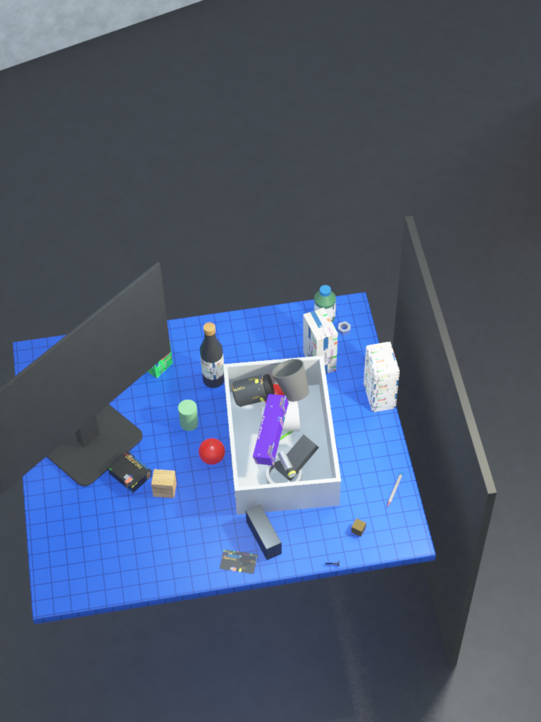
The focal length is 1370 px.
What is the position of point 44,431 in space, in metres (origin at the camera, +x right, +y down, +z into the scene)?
(-0.550, 0.170, 3.338)

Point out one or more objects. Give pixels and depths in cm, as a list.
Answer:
- jar (252, 390): 352.3 cm
- battery (287, 464): 345.0 cm

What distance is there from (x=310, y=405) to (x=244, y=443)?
209 mm

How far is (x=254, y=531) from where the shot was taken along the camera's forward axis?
3.375m

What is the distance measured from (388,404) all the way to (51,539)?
3.068 feet

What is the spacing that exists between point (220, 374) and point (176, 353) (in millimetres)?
172

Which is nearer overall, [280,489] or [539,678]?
[280,489]

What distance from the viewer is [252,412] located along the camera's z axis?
362.1 centimetres

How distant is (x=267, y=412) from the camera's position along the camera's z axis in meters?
3.480

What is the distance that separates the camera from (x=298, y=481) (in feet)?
11.379

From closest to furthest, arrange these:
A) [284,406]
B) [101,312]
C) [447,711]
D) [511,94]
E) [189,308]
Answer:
[101,312]
[284,406]
[447,711]
[189,308]
[511,94]

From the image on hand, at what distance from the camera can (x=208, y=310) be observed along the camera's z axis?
4708 mm

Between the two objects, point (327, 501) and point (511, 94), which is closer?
point (327, 501)

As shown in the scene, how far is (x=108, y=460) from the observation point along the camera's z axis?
139.08 inches

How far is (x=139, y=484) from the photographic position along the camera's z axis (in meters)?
3.485

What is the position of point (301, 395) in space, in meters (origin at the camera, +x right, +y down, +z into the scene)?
(0.078, 0.087, 3.515)

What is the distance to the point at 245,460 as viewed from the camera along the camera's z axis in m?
3.534

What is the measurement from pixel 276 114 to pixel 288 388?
202.8 centimetres
